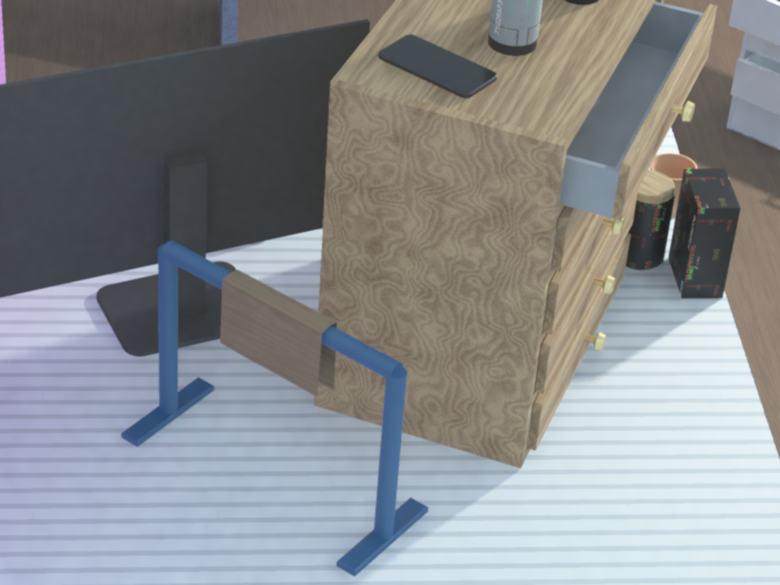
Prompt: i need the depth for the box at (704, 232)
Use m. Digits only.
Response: 3.17

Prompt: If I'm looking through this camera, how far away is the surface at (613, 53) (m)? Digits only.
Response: 2.77

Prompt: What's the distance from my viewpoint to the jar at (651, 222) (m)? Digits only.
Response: 3.23

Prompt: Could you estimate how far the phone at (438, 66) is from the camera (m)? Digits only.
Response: 2.70

